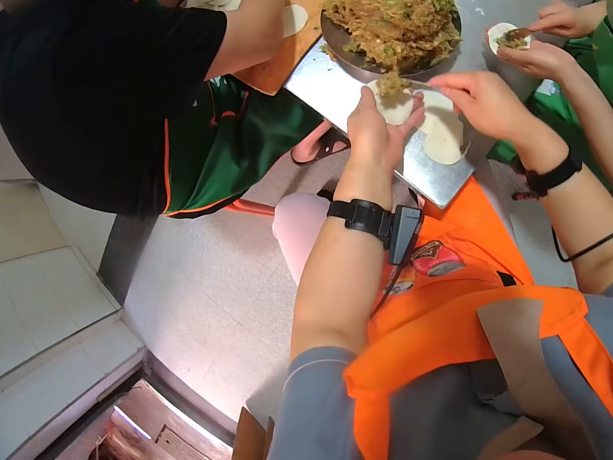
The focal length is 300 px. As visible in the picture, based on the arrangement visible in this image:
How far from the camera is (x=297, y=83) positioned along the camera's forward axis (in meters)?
0.454

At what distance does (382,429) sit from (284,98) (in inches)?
20.46

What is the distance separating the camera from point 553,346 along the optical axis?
167 millimetres

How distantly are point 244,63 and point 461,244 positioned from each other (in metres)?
0.462

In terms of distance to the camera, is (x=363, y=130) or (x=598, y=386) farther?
(x=363, y=130)

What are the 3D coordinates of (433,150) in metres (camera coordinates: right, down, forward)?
(0.193, -0.126, 0.418)

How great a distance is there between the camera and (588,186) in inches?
8.05

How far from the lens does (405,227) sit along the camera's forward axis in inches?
12.74

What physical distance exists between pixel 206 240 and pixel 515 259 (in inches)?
43.89

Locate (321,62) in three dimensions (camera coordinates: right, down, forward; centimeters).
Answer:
(1.3, -27.9, 44.0)

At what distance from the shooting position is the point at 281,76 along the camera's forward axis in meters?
0.447

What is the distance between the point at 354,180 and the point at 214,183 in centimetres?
28.2

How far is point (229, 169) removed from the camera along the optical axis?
0.512m

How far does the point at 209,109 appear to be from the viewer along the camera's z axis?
476 mm

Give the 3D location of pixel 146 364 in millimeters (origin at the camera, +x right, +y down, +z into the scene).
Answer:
(-927, 716, 1342)

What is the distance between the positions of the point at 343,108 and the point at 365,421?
16.98 inches

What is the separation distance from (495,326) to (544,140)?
21.1 cm

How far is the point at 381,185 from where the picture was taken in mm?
341

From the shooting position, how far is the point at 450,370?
19.6 centimetres

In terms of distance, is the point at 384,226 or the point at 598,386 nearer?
the point at 598,386
